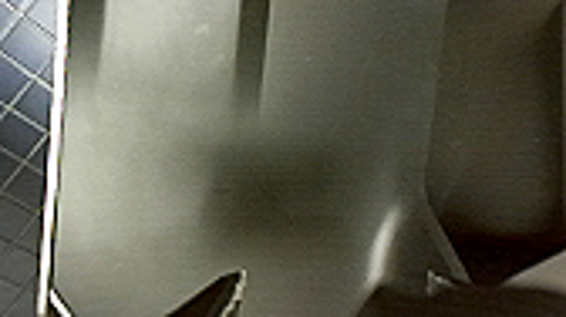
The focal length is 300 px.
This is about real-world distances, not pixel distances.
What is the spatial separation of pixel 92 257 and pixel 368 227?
0.535 feet

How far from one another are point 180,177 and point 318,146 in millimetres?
84

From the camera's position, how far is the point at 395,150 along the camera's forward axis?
201 millimetres

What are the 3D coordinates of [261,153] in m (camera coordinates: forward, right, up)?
(0.179, -0.010, 0.008)

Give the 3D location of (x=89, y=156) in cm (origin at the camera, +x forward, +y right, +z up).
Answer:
(15.4, -9.7, 0.5)

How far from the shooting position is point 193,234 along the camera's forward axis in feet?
0.563

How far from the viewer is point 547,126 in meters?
0.282

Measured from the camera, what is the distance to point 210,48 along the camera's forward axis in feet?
0.533

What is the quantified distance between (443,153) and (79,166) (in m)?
0.255

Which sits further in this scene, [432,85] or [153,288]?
[432,85]

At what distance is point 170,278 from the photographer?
170 mm

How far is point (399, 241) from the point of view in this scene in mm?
195

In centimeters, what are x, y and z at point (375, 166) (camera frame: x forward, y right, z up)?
(19.8, 6.4, 0.0)

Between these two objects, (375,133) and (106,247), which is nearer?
(106,247)

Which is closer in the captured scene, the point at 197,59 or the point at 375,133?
the point at 197,59

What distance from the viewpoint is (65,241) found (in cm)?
15.4

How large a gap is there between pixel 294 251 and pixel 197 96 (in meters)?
0.109

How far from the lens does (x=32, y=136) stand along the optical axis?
40.4 centimetres

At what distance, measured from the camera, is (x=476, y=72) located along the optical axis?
10.22 inches

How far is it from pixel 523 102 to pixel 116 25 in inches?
12.99

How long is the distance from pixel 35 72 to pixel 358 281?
45.7cm
